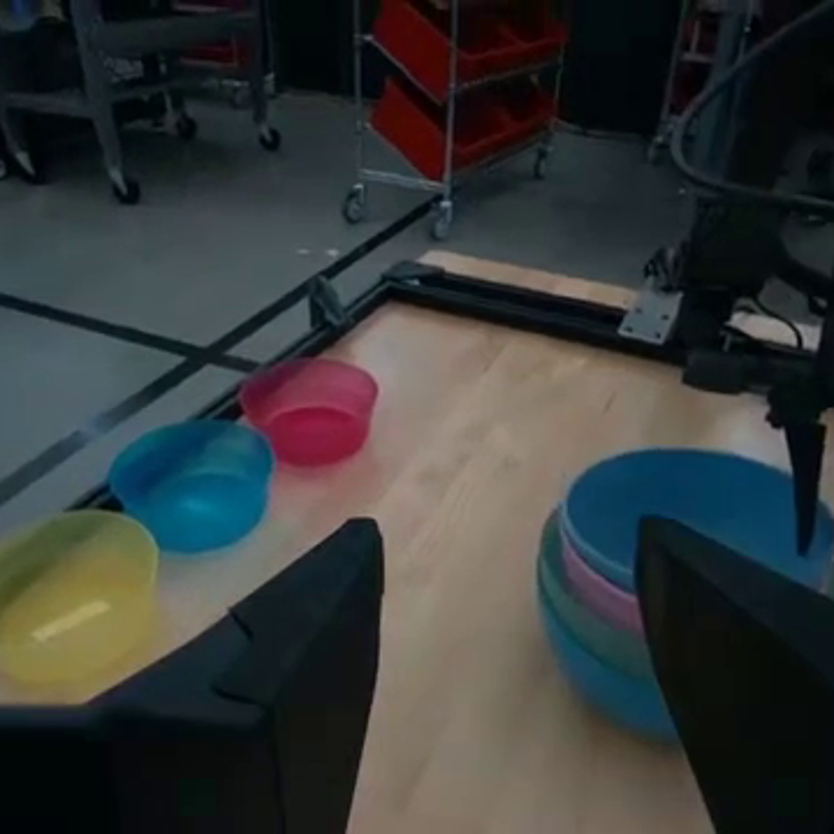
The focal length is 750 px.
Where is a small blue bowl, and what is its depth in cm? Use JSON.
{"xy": [193, 473], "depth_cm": 59.9}
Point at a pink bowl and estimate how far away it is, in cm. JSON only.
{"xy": [605, 598], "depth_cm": 38.2}
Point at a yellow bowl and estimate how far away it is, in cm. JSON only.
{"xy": [54, 589], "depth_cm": 49.4}
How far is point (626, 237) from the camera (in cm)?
334.1
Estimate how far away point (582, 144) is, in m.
4.68
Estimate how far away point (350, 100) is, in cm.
530.7
